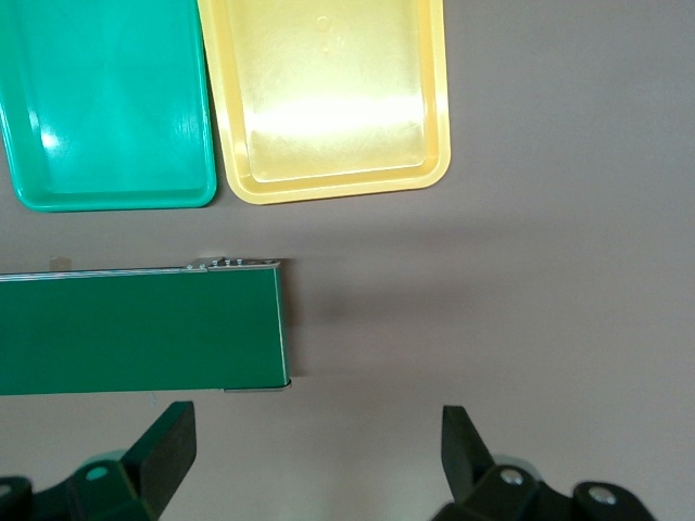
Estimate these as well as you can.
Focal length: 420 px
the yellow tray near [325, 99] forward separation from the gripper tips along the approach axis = 36 cm
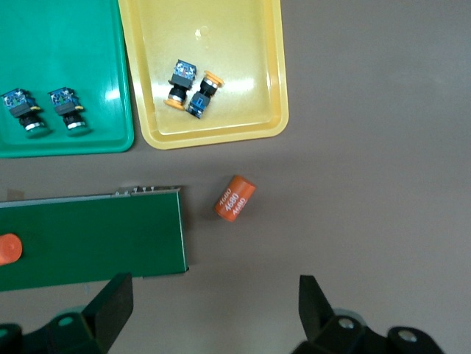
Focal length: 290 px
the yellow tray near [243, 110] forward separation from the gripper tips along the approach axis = 39 cm
